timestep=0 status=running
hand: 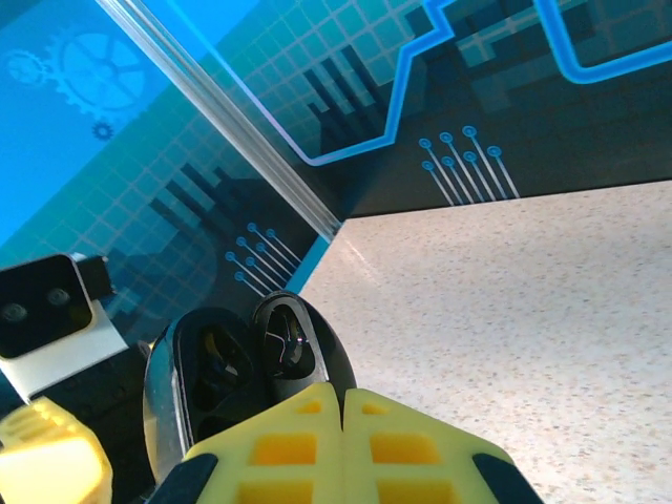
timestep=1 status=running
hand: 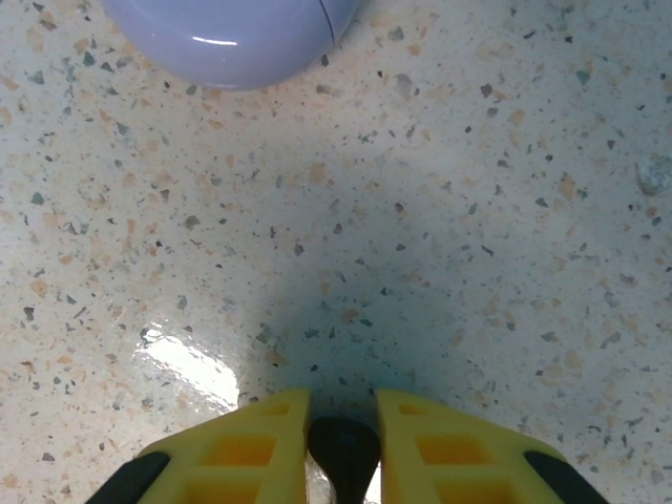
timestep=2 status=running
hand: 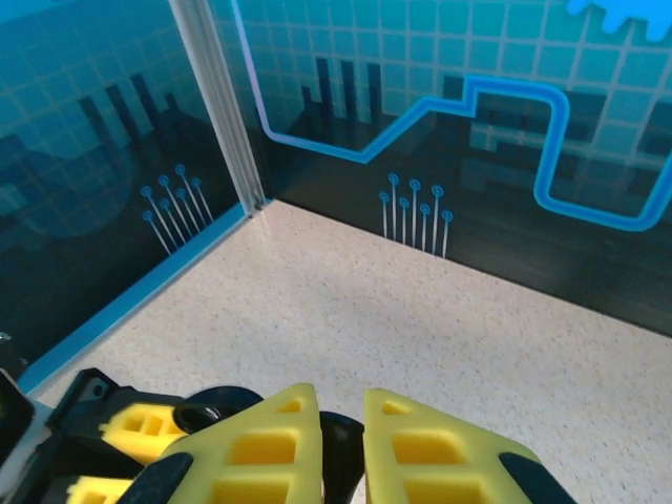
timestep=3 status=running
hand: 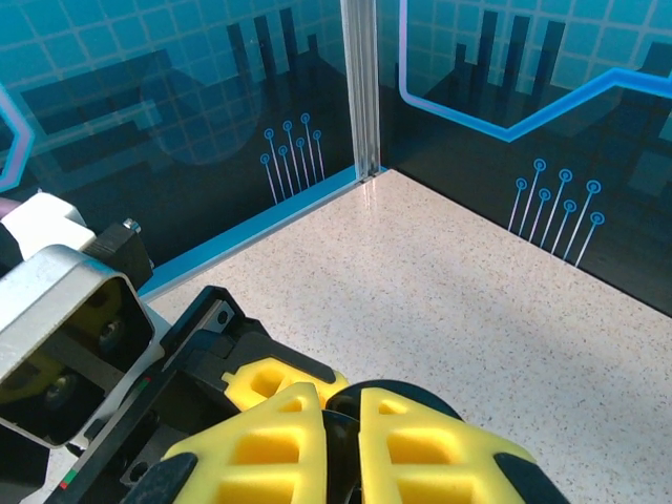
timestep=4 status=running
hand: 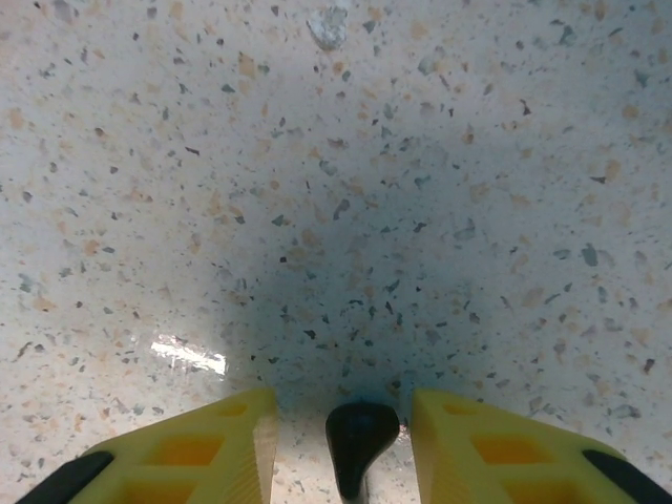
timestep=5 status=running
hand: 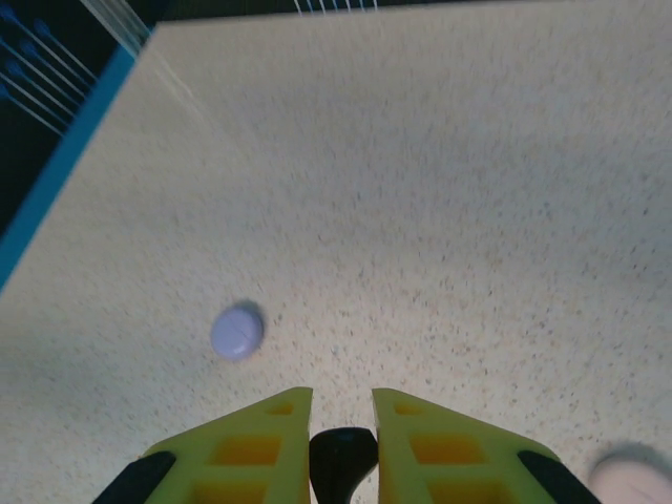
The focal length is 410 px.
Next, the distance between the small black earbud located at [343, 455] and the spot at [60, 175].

About 0.670 m

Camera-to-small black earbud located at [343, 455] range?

About 0.087 m

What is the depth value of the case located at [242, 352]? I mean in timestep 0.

About 0.097 m

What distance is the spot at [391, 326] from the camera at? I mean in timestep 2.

About 0.592 m

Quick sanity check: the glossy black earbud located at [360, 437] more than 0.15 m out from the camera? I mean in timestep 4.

No

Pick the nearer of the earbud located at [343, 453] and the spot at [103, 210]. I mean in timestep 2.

The earbud located at [343, 453]

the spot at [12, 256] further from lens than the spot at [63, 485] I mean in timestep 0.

Yes

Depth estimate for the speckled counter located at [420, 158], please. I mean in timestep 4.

About 0.086 m

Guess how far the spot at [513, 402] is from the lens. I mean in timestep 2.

About 0.489 m

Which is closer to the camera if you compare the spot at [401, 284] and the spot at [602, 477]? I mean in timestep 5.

The spot at [602, 477]

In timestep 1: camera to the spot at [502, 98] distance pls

About 0.084 m

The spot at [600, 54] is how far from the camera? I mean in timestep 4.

About 0.081 m

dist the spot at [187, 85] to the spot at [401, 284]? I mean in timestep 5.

About 0.431 m

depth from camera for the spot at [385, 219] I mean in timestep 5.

About 0.393 m

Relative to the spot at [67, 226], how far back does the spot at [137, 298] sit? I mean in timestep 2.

About 0.095 m

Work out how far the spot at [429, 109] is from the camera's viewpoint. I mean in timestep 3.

About 0.663 m

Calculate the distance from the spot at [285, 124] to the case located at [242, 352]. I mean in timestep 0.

About 0.693 m

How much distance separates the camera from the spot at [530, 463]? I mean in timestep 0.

About 0.356 m

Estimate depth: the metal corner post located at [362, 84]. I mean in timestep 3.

About 0.727 m

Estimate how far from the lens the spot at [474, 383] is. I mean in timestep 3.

About 0.468 m

